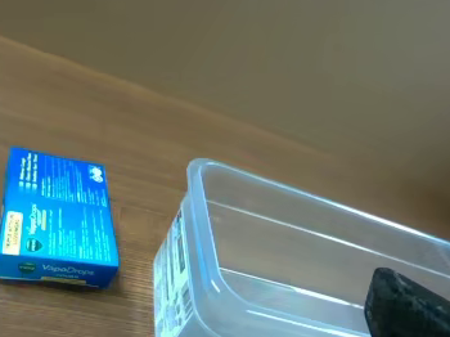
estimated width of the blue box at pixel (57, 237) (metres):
0.078
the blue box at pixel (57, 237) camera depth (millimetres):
283
